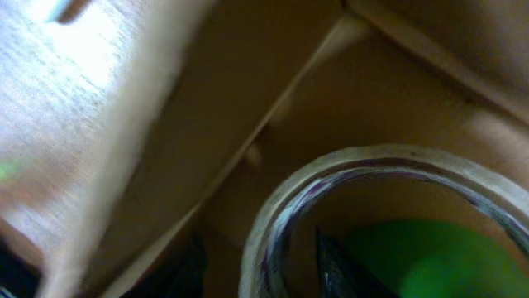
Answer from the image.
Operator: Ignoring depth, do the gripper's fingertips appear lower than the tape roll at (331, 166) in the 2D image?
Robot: Yes.
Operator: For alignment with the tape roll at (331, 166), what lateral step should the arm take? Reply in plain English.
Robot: That's 1.3in right.
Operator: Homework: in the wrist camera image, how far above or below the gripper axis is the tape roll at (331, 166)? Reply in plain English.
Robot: Target offset 0.4in up.
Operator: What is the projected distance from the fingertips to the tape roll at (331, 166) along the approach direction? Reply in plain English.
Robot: 1.5in forward.
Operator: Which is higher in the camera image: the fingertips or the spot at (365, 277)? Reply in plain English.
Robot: In the camera image, the fingertips appear higher than the spot at (365, 277).
